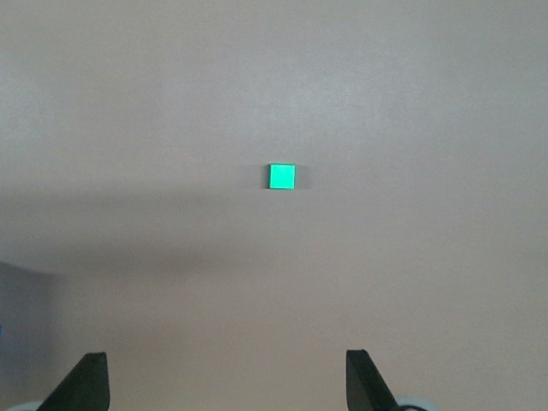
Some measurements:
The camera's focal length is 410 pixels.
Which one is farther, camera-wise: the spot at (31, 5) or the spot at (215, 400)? the spot at (215, 400)
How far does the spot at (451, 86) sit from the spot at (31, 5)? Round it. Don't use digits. sixty-three centimetres
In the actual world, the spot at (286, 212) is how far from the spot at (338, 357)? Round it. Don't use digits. twenty-six centimetres
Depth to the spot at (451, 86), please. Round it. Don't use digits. sixty-three centimetres
